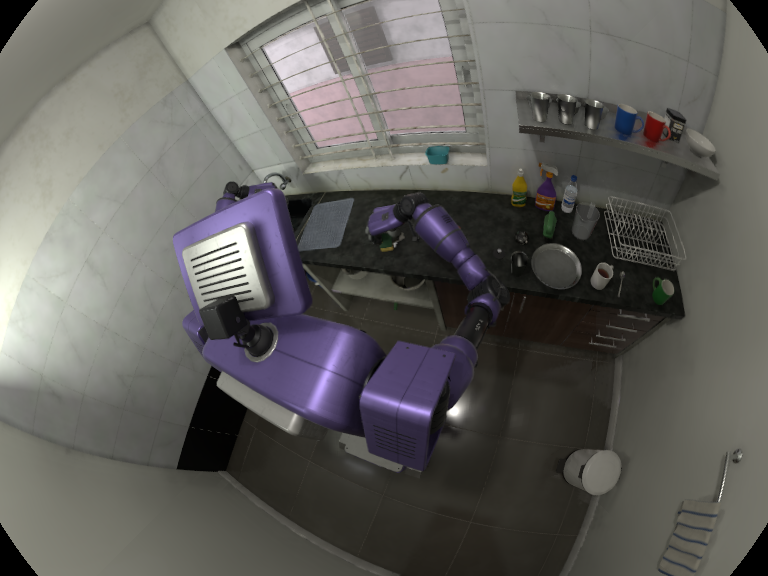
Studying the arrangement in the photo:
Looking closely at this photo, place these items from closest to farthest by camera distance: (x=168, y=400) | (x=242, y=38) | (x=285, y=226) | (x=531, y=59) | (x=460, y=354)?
(x=285, y=226) → (x=460, y=354) → (x=531, y=59) → (x=242, y=38) → (x=168, y=400)

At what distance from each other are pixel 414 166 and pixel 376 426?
131.7 centimetres

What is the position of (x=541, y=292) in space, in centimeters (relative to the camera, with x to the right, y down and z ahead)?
(65.5, 1.9, 99.9)

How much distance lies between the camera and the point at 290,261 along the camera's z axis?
0.461 metres

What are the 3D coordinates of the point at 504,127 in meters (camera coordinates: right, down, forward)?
(0.537, -0.715, 0.980)

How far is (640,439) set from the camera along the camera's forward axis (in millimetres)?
784

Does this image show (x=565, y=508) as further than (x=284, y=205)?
Yes

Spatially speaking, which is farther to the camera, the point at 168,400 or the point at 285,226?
the point at 168,400

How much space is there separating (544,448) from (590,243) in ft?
4.077

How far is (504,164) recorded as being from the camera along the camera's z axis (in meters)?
1.156

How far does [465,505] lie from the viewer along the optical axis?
1.250 metres

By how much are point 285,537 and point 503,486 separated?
1472 mm

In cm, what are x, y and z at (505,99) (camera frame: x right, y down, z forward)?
(50.5, -78.4, 85.9)

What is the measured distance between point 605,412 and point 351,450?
1659 mm

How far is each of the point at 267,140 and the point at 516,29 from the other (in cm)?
153.3

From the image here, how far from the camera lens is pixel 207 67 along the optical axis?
0.977m

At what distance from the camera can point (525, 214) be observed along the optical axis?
1.211 metres

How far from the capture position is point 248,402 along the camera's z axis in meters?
0.544

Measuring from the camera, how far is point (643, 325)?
0.949 metres

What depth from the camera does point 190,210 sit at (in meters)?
1.397

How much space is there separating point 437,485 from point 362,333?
4.825ft

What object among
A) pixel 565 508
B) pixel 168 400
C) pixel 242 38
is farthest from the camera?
pixel 168 400

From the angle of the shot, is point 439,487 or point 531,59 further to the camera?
point 439,487
